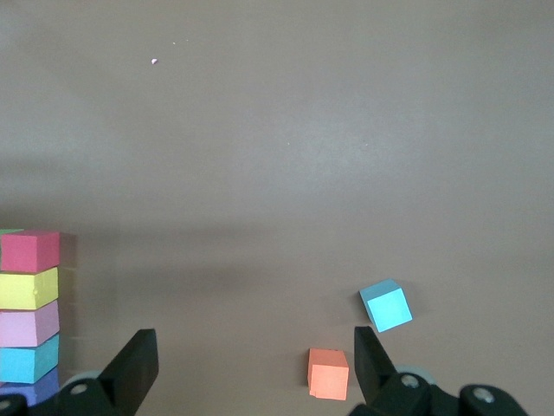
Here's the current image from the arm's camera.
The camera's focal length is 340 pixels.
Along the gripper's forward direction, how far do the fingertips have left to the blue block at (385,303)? 379 mm
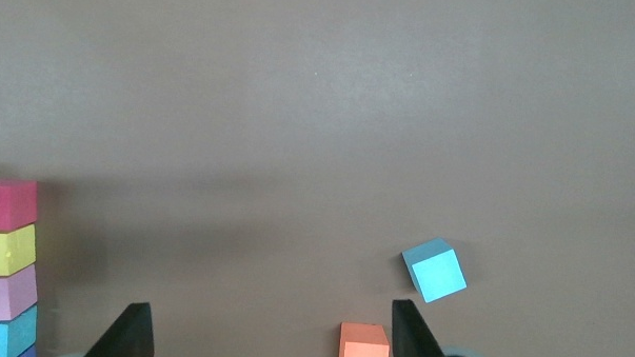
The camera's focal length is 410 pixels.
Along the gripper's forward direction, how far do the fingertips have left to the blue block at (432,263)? 380 mm
